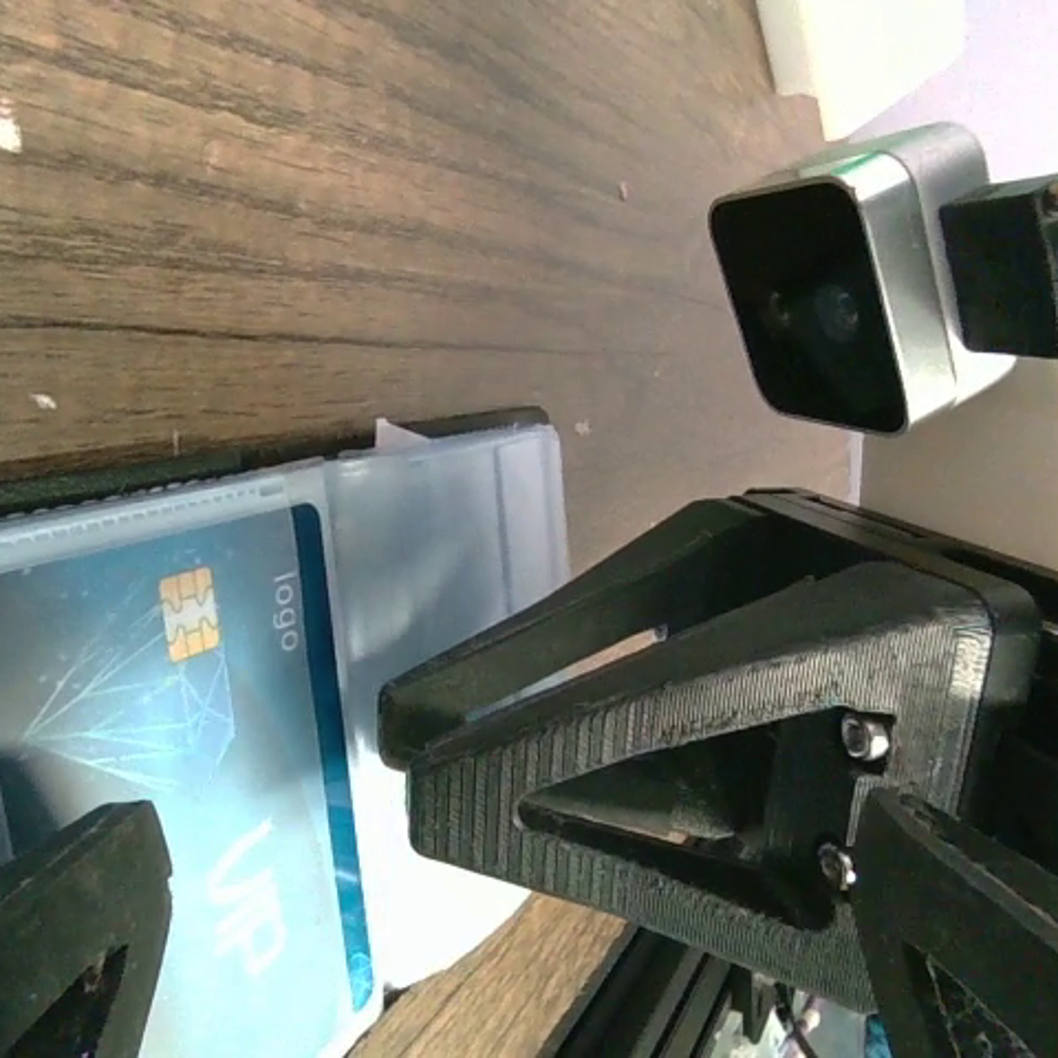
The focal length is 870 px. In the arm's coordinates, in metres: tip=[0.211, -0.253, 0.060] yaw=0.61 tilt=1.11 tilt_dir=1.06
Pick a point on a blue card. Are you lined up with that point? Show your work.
Blue card: pixel (159, 671)
Where the gripper would land if lowered straight down: (223, 791)
Gap right in the image ≈ -0.010 m
Gap up in the image ≈ 0.018 m
Image right, in the arm's axes = (cos(yaw), sin(yaw)) = (cos(0.61), sin(0.61)) = (0.820, 0.573)
Image up, in the arm's axes = (-sin(yaw), cos(yaw)) = (-0.573, 0.820)
Move = gap right × image right + gap up × image up = -0.010 × (0.820, 0.573) + 0.018 × (-0.573, 0.820) = (-0.019, 0.009) m
New position = tip + move = (0.211, -0.253) + (-0.019, 0.009) = (0.192, -0.244) m
Distance to move = √((-0.019)² + 0.009²) = 0.021 m
Lined up (within 0.02 m)? 0.021 ≥ 0.02, so no
